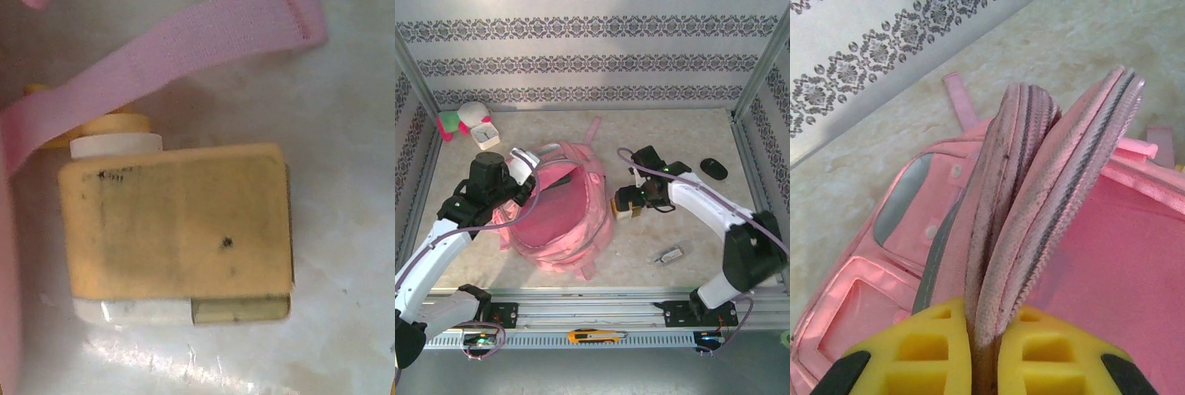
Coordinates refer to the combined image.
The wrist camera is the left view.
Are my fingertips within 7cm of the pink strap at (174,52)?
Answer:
No.
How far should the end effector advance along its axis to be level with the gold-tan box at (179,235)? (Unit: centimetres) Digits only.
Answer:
5.2
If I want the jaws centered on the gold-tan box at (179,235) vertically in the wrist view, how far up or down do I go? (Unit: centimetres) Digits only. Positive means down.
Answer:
-1.4
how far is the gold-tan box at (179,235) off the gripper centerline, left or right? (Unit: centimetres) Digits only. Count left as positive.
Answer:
+0.5
